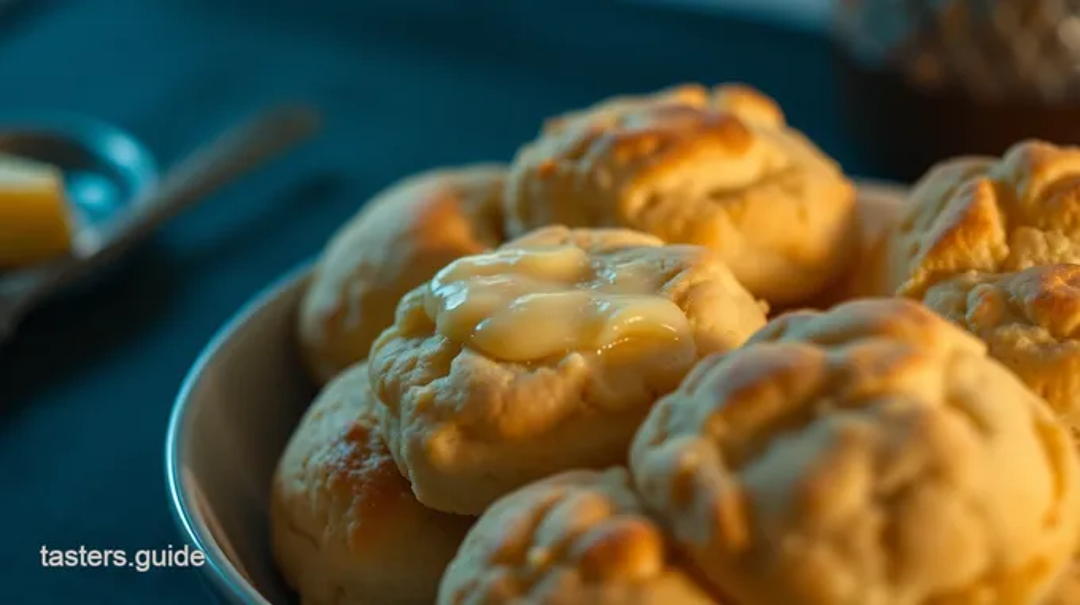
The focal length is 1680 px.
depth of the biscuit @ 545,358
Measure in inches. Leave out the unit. 10.7
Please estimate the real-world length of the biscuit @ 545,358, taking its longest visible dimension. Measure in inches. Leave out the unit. 2.4
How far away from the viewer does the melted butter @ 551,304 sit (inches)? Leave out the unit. 10.9
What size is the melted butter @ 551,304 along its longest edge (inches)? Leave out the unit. 1.7
